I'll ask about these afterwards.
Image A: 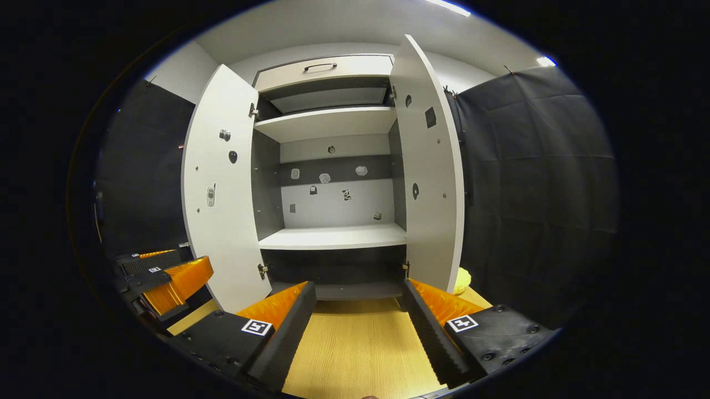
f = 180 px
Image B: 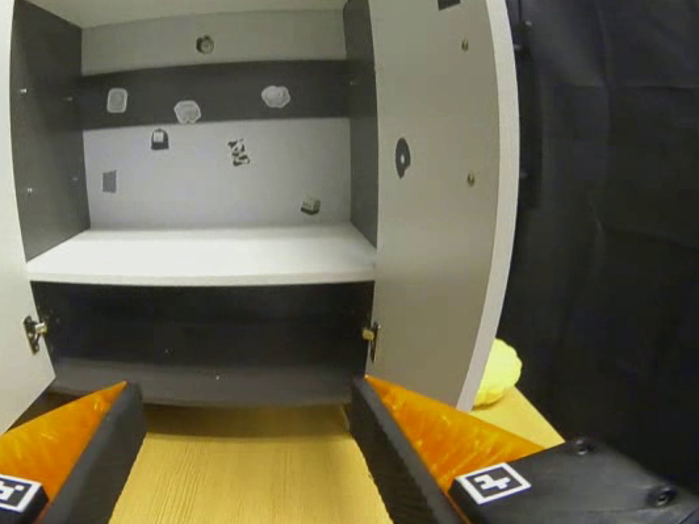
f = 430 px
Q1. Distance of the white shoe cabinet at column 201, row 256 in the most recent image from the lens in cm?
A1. 54.5 centimetres

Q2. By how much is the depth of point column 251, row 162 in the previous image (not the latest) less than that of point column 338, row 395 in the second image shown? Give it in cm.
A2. 9.9 centimetres

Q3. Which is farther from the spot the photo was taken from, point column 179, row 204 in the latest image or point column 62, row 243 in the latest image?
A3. point column 179, row 204 in the latest image

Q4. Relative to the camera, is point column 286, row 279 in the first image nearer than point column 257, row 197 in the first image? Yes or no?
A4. no

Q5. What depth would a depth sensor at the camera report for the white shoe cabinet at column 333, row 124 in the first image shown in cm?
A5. 56.6 centimetres

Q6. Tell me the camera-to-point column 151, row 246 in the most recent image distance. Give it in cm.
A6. 57.5 centimetres

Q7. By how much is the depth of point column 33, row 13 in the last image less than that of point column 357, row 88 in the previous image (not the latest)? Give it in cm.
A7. 18.4 centimetres

